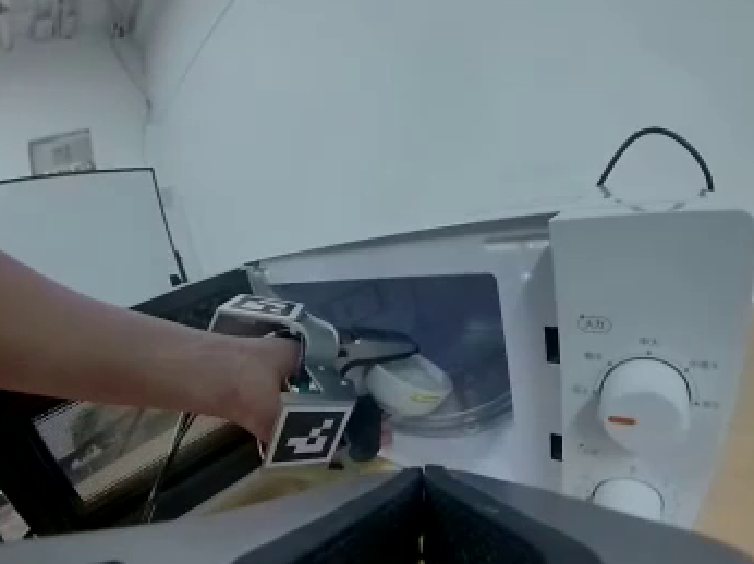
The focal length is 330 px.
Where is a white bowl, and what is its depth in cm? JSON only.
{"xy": [412, 388], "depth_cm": 29.7}
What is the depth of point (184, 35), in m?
1.212
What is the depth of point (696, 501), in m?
0.122
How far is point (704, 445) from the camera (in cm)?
11.3
